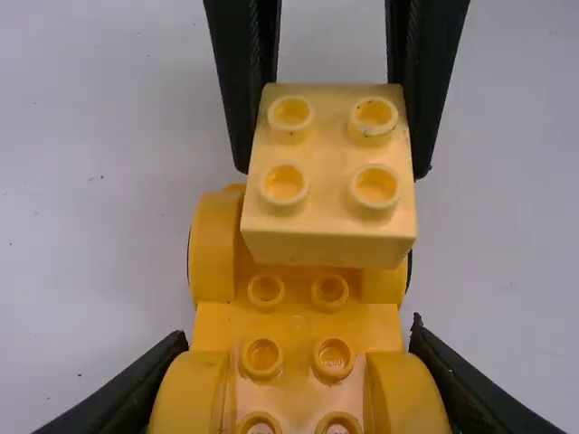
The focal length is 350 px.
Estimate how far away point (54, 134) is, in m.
0.159
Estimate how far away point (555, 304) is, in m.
0.116
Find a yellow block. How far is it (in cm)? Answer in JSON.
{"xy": [328, 201], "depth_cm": 6.7}
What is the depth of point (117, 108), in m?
0.170
